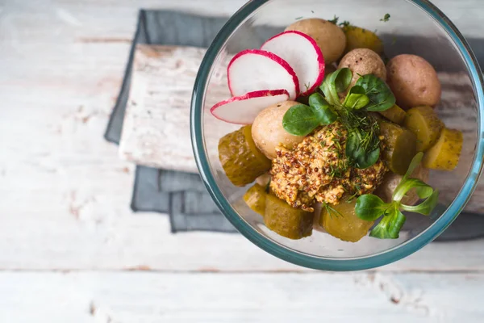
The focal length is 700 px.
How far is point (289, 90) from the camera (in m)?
0.382
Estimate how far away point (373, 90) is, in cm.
35.9
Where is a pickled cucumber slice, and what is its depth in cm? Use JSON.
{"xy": [241, 157], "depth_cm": 38.2}
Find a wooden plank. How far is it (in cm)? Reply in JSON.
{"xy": [168, 107], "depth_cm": 46.3}
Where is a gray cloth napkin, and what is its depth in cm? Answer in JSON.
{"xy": [163, 181], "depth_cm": 47.4}
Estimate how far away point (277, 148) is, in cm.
36.9
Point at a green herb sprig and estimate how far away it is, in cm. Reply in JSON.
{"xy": [345, 113], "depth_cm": 36.3}
